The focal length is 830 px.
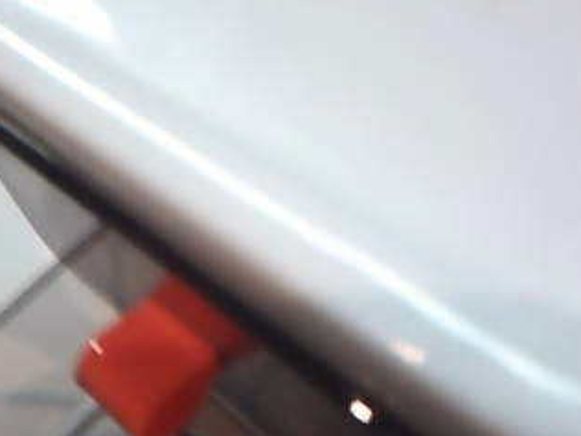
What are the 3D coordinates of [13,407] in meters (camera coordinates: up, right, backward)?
(-0.063, -0.093, -0.270)

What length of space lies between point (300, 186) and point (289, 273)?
1.1 cm

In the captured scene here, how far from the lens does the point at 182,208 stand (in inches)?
3.51

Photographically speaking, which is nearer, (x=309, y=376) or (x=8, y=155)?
(x=309, y=376)

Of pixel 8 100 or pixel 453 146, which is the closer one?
pixel 453 146

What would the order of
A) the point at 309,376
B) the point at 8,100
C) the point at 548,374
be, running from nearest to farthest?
the point at 548,374 → the point at 309,376 → the point at 8,100

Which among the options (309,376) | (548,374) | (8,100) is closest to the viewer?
(548,374)

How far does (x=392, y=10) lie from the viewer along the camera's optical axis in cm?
10.0

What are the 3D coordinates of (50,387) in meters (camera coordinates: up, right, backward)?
(-0.057, -0.081, -0.273)

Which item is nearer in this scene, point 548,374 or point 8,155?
point 548,374

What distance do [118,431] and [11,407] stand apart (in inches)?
1.64

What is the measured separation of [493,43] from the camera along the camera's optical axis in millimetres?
94

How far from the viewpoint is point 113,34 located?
0.109m

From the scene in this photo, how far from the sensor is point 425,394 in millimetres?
72

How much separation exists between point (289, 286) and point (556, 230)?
24 millimetres

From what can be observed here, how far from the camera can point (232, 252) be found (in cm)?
8.5

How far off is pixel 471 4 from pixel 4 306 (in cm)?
24.5

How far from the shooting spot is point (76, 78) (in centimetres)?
10.5

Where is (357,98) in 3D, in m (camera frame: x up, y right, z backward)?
(0.013, 0.007, -0.092)

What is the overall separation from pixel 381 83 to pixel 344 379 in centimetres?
3.2

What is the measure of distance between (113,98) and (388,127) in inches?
1.34

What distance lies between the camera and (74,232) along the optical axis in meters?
0.127

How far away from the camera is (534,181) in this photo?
81mm
